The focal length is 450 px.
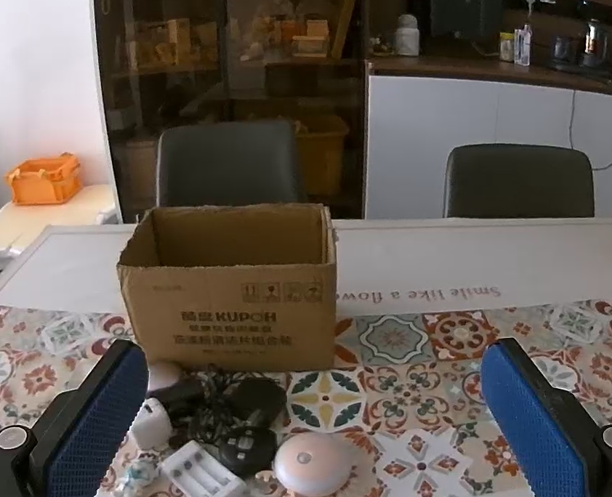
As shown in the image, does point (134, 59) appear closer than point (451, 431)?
No

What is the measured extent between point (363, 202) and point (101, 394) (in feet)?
4.300

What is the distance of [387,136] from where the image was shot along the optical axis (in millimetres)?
1238

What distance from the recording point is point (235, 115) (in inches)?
54.57

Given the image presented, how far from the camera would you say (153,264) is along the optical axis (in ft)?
1.857

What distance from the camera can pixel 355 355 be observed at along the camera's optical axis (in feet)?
1.787

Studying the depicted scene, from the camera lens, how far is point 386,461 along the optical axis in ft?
1.333

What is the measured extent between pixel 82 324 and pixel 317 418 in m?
0.372

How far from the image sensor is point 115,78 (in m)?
1.290

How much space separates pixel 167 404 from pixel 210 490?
4.45 inches

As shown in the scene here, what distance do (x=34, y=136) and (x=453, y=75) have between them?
171.3 cm

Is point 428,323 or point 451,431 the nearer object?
point 451,431

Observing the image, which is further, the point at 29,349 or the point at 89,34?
the point at 89,34

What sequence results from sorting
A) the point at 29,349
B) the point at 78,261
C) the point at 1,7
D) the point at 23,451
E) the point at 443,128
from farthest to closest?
1. the point at 1,7
2. the point at 443,128
3. the point at 78,261
4. the point at 29,349
5. the point at 23,451

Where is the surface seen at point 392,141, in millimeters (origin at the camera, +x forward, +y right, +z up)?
(1242, 247, 305)

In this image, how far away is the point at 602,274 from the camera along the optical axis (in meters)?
0.667

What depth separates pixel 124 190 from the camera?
148.1 centimetres

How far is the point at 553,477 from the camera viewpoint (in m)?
0.070

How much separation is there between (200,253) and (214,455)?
27.8 centimetres

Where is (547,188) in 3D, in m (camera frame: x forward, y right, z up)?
(0.872, 0.527, 0.125)

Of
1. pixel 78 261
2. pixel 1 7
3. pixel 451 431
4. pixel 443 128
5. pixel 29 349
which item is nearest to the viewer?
pixel 451 431

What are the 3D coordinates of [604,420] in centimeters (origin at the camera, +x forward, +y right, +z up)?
(40.6, 34.1, -20.4)

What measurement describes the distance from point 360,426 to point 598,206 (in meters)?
1.315
